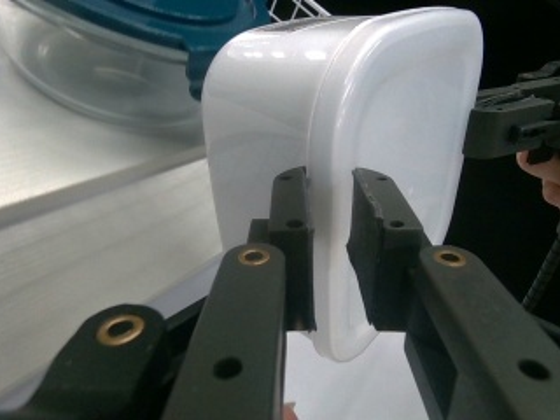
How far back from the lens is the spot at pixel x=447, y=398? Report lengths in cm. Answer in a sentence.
The spot at pixel x=447, y=398 appears at a camera distance of 6.5 cm.
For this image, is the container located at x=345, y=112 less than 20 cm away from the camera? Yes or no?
Yes.
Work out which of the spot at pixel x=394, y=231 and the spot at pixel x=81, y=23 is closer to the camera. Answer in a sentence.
Between the spot at pixel x=394, y=231 and the spot at pixel x=81, y=23, the one that comes first in depth is the spot at pixel x=394, y=231.
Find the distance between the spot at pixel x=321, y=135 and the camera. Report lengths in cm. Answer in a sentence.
The depth of the spot at pixel x=321, y=135 is 11.2 cm.
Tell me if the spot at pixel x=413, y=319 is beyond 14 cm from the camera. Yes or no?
No.
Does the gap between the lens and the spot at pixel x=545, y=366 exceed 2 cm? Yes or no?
Yes.
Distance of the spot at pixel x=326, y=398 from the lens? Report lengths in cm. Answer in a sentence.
The spot at pixel x=326, y=398 has a depth from the camera of 37.6 cm.
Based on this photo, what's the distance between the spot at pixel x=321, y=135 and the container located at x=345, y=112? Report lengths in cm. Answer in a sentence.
The distance from the spot at pixel x=321, y=135 to the container located at x=345, y=112 is 1.0 cm.
